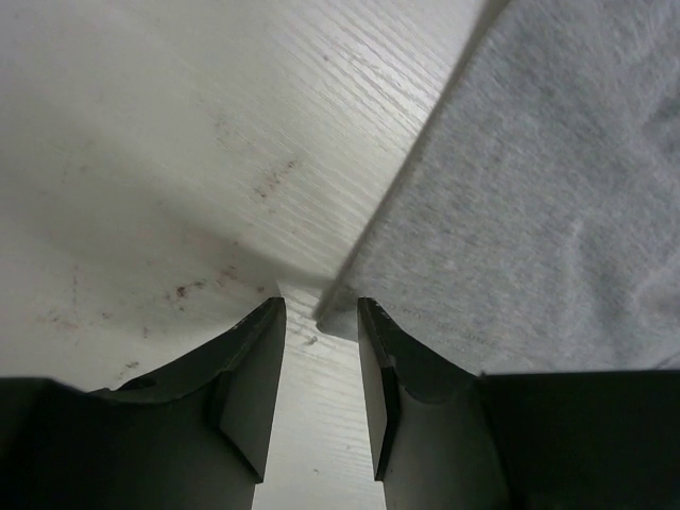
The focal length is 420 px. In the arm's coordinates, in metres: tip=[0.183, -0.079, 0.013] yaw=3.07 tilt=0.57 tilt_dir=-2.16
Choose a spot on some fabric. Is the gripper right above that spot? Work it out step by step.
Fabric: at (521, 250)
Going straight down, the gripper lands at: (313, 297)
Error right in the image ≈ 0.091 m
Error up in the image ≈ 0.010 m
Image right, in the arm's axes = (cos(yaw), sin(yaw)) = (cos(3.07), sin(3.07)) = (-0.997, 0.072)
Image up, in the arm's axes = (-sin(yaw), cos(yaw)) = (-0.072, -0.997)
Move = error right · image right + error up · image up = 0.091 · (-0.997, 0.072) + 0.010 · (-0.072, -0.997) = (-0.091, -0.003) m
New position = tip + move = (0.183, -0.079) + (-0.091, -0.003) = (0.092, -0.082) m
Distance to move = √((-0.091)² + (-0.003)²) = 0.091 m
Lined up (within 0.02 m)? 0.091 ≥ 0.02, so no
